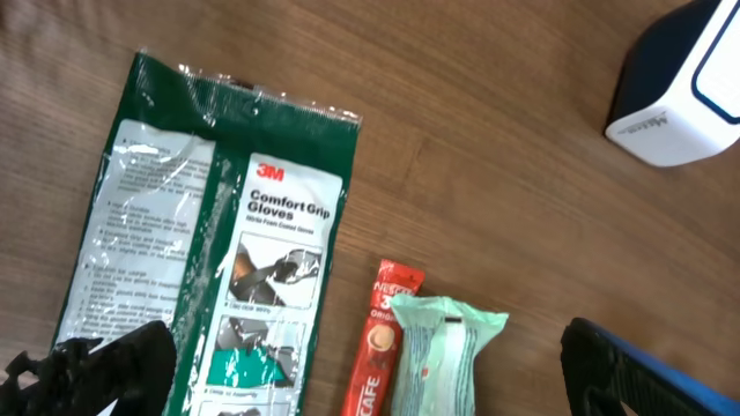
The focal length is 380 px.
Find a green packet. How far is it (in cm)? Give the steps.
Position in the image: (222, 184)
Edges: (87, 216), (326, 279)
Span in pixels = sqrt((326 - 87)^2 + (279 - 216)^2) = 247 px
True span: about 13.2 cm
Depth = focal length * true span / span in pixels = 380 * 13.2 / 247 = 20.3 cm
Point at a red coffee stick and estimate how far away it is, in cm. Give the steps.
Position in the image: (399, 277)
Edges: (362, 336), (400, 349)
Span in pixels = sqrt((400 - 362)^2 + (349 - 336)^2) = 40 px
True span: about 2.6 cm
Depth = focal length * true span / span in pixels = 380 * 2.6 / 40 = 24.7 cm
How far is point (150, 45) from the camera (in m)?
0.216
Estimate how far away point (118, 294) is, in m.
0.193
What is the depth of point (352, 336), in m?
0.249
